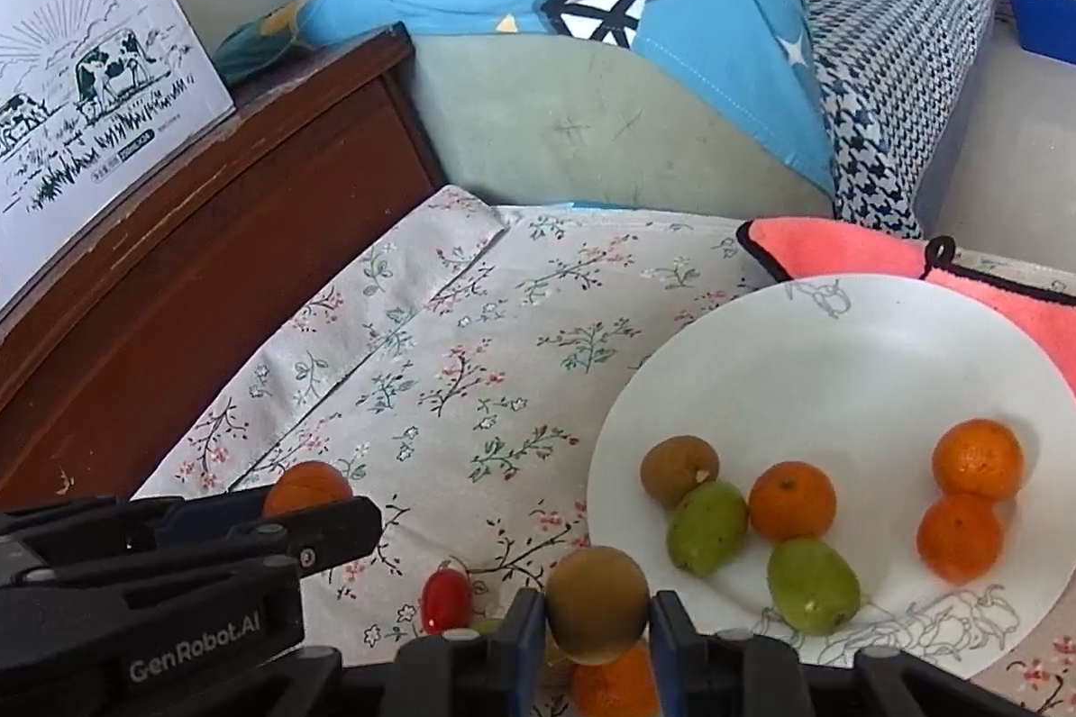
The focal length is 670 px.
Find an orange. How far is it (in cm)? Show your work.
Pixel: (794, 498)
Opposite edges: (787, 461), (796, 538)
Size in pixels = √((796 − 787)² + (538 − 461)²) = 78 px
Real size ≈ 2.7 cm
Distance from the camera = focal length × real size ÷ size in pixels = 670 × 2.7 ÷ 78 = 23.2 cm
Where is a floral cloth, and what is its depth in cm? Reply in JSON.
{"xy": [459, 368], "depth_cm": 38.5}
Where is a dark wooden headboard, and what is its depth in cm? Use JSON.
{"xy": [84, 385], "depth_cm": 32.1}
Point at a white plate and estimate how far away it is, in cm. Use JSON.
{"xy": [850, 373], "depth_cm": 27.7}
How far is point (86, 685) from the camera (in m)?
0.079
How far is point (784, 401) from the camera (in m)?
0.282
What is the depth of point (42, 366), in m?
0.293
